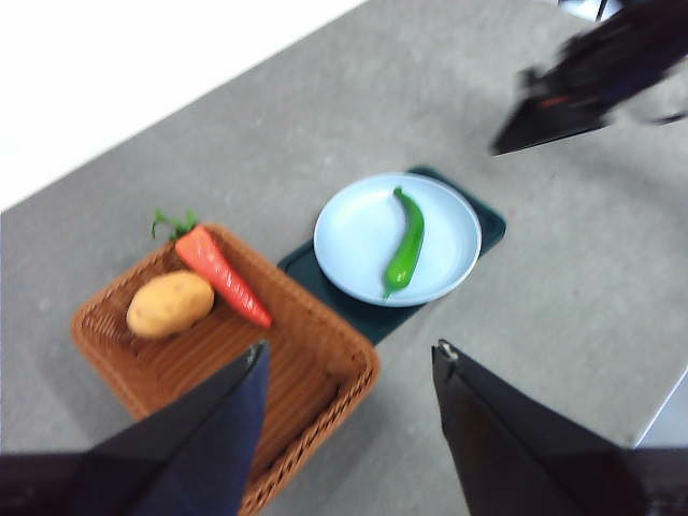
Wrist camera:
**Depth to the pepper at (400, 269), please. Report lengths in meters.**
0.572

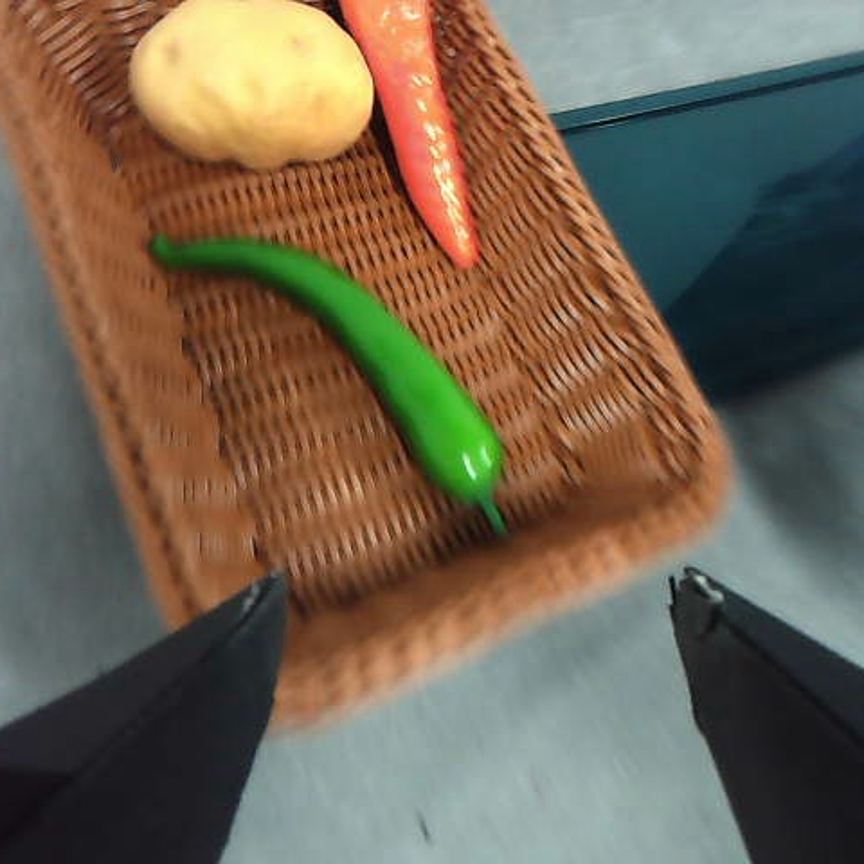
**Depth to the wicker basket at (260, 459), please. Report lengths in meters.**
0.305

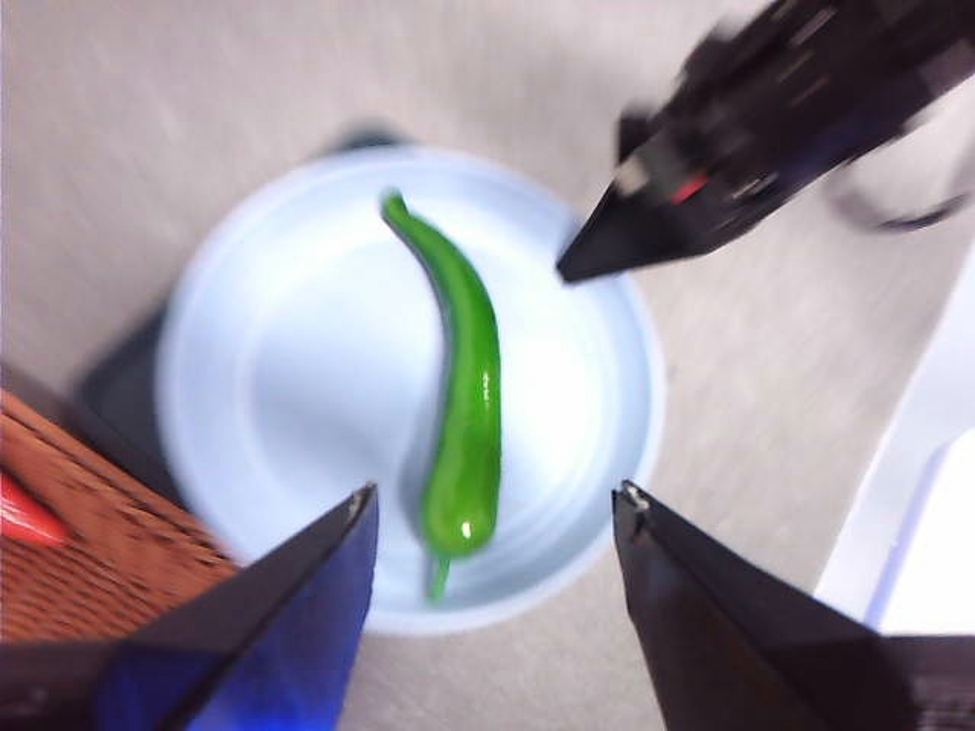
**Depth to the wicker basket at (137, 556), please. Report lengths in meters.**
0.330

